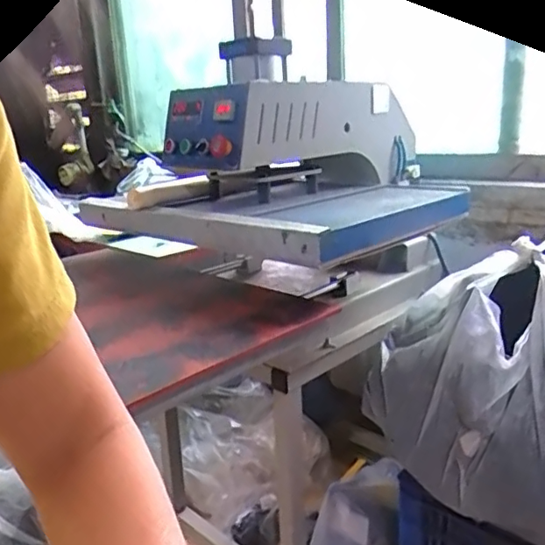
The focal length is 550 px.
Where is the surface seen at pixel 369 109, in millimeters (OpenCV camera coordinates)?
(217, -364, 1235)

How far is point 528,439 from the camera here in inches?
31.66

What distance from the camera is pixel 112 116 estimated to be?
2.58 meters

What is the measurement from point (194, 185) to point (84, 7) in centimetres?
180.1

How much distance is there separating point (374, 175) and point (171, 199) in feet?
1.59

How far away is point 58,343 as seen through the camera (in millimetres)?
287

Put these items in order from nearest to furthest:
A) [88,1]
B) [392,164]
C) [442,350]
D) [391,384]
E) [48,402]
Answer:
[48,402]
[442,350]
[391,384]
[392,164]
[88,1]

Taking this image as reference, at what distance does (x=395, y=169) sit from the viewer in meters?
1.38

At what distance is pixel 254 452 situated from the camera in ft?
5.22

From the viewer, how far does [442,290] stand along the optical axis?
1136 millimetres

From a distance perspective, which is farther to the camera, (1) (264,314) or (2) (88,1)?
(2) (88,1)

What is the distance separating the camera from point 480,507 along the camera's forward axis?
0.86 metres

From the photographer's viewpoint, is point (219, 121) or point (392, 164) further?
point (392, 164)

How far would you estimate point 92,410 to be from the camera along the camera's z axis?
1.006 feet

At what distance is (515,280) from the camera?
3.223 ft

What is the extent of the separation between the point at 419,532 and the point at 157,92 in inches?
85.10

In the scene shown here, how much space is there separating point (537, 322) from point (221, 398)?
1115mm

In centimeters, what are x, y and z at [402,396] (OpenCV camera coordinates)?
(24.9, 23.8, 105.7)

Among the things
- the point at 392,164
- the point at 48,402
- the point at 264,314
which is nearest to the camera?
the point at 48,402

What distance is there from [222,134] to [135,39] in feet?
6.05

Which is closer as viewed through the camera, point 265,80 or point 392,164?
point 265,80

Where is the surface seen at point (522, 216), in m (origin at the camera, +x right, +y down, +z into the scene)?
(0.676, -0.150, 1.491)

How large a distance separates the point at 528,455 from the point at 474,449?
0.09m
